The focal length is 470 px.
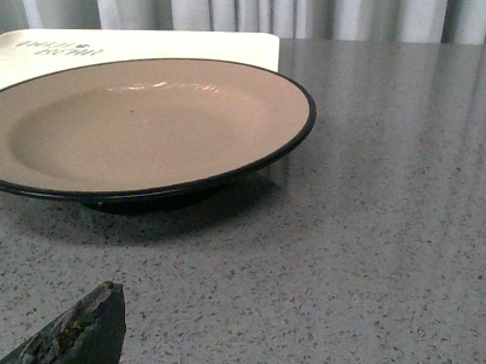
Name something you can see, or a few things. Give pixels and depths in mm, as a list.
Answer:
- empty taupe plate (131, 129): 350 mm
- cream-white tray (33, 57): 593 mm

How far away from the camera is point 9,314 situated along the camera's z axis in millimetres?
211

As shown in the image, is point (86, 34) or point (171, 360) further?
point (86, 34)

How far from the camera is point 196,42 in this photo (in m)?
0.64

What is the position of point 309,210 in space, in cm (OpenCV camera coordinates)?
(4.1, 1.7, 28.1)

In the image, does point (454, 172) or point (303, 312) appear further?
point (454, 172)

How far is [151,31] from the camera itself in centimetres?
69.6

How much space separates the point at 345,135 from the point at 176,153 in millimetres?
144

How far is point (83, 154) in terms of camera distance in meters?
0.33

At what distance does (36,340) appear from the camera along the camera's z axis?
7.9 centimetres

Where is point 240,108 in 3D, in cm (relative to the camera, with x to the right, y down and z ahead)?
(-0.2, -5.6, 35.3)

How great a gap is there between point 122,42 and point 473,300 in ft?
1.88

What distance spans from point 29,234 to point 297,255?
0.15 meters

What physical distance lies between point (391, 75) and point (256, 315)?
41.1 centimetres

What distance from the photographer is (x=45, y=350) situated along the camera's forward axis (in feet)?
0.25

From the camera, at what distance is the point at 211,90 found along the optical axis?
379 millimetres

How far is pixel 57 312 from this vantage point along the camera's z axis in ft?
0.69
